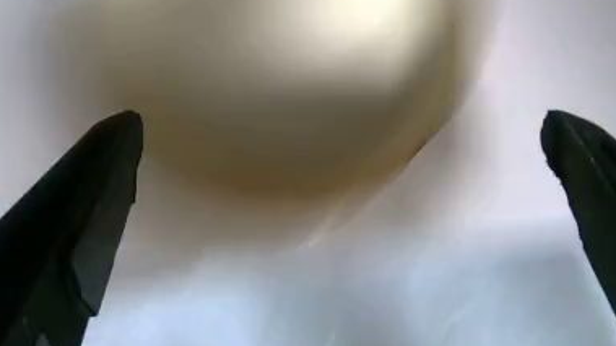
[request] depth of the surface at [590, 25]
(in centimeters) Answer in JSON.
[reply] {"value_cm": 18.9}
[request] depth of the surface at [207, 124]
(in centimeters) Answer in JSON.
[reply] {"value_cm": 22.0}
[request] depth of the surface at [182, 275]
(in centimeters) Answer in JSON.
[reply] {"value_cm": 21.5}
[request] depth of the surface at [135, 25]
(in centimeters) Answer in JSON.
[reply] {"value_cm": 23.1}
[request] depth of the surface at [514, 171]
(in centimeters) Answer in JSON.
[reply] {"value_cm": 18.7}
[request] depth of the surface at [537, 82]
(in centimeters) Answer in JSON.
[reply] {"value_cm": 18.9}
